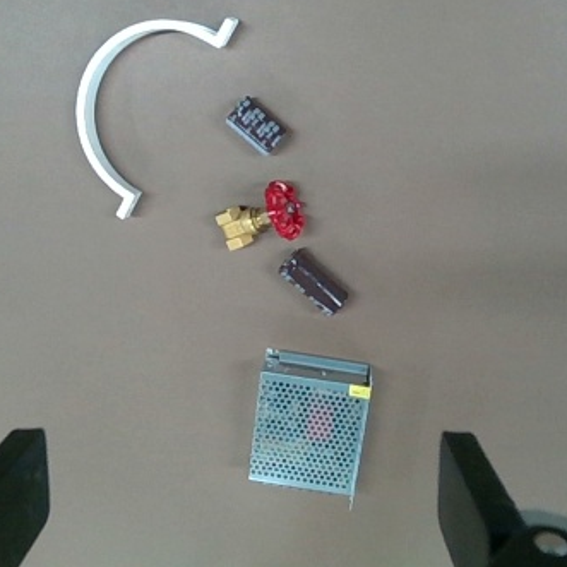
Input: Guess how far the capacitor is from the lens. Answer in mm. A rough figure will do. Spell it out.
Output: Five hundred sixty millimetres
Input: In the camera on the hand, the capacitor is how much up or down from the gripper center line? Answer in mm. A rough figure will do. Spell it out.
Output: One hundred nine millimetres up
